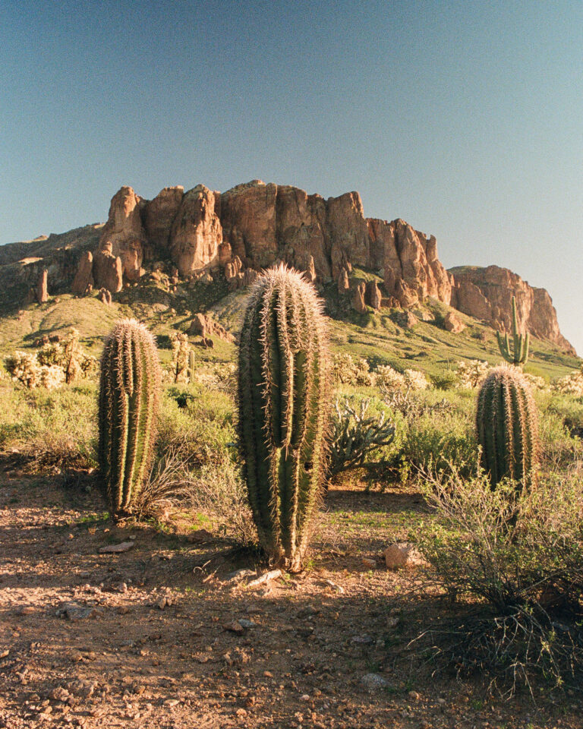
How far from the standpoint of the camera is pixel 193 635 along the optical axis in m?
3.17

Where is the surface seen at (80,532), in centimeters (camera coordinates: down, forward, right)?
(195, 537, -246)

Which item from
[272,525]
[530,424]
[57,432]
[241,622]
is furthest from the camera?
[57,432]

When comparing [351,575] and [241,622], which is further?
[351,575]

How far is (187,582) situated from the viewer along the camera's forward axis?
4043mm

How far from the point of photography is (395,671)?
106 inches

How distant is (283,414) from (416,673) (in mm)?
1952

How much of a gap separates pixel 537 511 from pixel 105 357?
495 centimetres

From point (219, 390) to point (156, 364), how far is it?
9281mm

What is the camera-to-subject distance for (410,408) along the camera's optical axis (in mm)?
11102

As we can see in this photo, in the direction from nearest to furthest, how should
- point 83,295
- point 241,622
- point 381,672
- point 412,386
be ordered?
point 381,672 < point 241,622 < point 412,386 < point 83,295

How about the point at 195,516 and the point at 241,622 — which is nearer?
the point at 241,622

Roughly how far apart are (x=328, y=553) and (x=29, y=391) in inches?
442

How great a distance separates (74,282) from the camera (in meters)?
78.8

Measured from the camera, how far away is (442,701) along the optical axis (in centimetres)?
240

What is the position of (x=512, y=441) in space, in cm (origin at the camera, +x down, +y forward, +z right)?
(89, 536, 257)

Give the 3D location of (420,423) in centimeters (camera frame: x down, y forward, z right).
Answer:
(109, 854, 239)

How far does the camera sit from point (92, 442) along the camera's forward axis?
7.20 meters

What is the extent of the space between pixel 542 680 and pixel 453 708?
21.0 inches

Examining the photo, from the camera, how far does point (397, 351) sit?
60.2 meters

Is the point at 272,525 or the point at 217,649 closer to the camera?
the point at 217,649

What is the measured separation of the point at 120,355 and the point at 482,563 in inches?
172

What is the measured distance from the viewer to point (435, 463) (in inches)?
277
